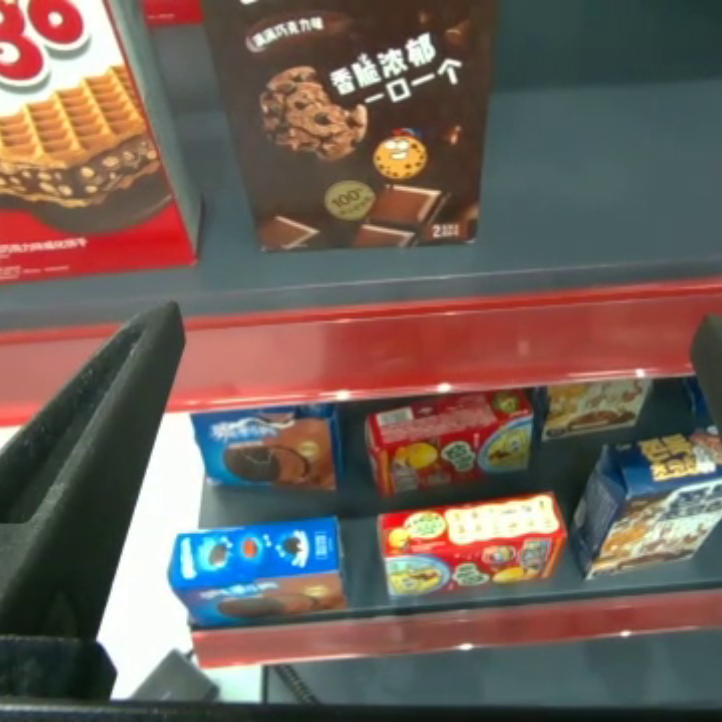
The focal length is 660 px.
Suppose the image is cut down the middle and the two halves trade places. Would the wafer box near (27, 161) then sit in the right-hand half?
Yes
If you swept your gaze across the photo from one side edge to the other, which edge, left or right, should you start from to reach the wafer box near (27, 161) as late as possible?
Right
